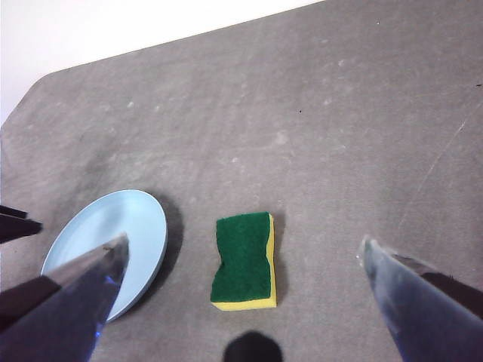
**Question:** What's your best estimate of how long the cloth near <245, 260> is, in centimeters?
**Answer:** About 10.4 centimeters.

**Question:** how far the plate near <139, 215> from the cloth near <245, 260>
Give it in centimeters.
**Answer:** About 20.7 centimeters.

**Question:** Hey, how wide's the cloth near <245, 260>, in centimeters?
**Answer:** About 6.0 centimeters.

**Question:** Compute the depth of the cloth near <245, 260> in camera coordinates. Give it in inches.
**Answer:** About 14.4 inches.

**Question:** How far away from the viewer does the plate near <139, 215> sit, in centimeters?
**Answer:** About 49.8 centimeters.

